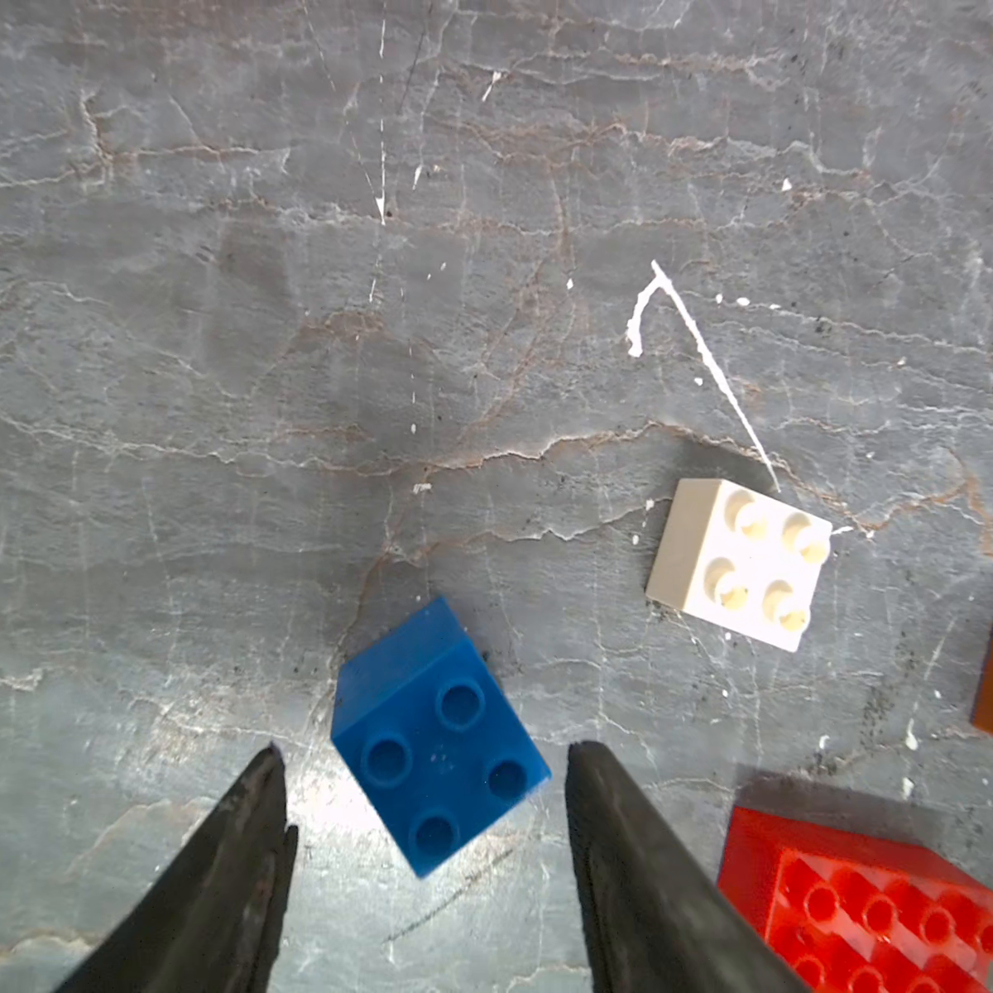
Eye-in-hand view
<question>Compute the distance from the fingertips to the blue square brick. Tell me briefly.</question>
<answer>Estimated at 0.6 centimetres.</answer>
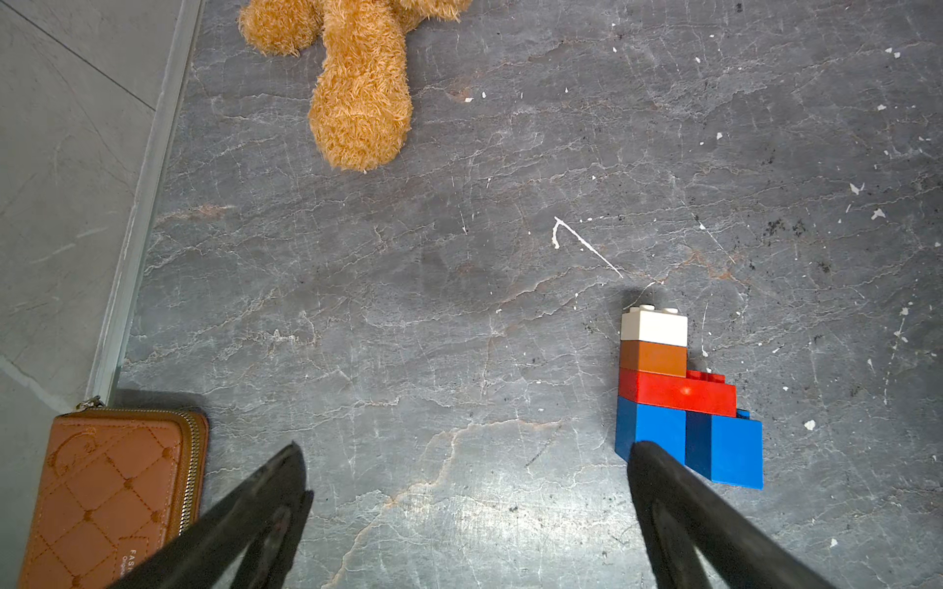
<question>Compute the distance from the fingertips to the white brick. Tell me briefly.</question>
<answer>Estimated at 18.0 centimetres.</answer>
